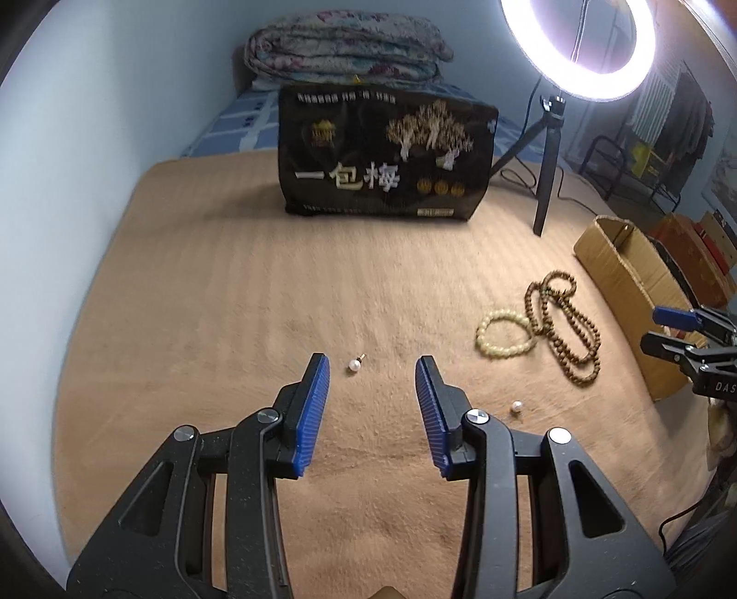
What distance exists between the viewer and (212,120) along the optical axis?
573 mm

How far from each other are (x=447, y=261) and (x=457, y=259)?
12 millimetres

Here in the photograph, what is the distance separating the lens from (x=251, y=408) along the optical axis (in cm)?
17.5

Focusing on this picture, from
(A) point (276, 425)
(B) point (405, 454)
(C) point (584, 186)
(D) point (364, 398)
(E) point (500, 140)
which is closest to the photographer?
(A) point (276, 425)

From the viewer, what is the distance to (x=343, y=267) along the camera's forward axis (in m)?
0.266

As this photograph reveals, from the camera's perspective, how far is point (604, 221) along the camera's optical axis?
29.6 centimetres

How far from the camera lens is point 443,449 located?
67mm

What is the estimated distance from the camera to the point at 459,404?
83 millimetres

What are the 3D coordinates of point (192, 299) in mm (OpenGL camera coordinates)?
(-161, -7, -222)

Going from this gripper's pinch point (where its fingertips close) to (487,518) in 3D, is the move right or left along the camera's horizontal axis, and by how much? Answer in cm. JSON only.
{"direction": "right", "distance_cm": 2.4}

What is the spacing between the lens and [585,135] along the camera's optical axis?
1.447 metres

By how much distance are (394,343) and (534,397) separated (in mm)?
131

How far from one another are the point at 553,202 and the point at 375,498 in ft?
1.725

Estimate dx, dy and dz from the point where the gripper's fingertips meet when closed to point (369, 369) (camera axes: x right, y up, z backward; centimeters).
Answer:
(0.0, -2.3, -7.5)

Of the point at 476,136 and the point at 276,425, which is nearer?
the point at 276,425

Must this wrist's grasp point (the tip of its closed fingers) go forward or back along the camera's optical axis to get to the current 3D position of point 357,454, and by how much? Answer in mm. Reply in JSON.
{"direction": "forward", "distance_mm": 35}

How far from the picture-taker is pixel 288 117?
0.232 m

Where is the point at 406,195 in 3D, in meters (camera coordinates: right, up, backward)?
(0.041, 0.106, -0.300)

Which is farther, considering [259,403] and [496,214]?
[496,214]

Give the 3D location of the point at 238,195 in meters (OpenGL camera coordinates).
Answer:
(-0.168, 0.123, -0.322)

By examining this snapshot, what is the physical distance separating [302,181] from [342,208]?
0.055 metres

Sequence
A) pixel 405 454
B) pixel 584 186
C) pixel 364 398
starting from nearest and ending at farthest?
pixel 405 454, pixel 364 398, pixel 584 186

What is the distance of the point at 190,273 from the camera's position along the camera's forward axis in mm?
239

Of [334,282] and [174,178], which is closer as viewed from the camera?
[334,282]

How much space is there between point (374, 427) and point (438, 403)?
11.2cm

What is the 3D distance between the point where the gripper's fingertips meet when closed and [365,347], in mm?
86

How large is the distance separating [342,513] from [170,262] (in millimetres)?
277
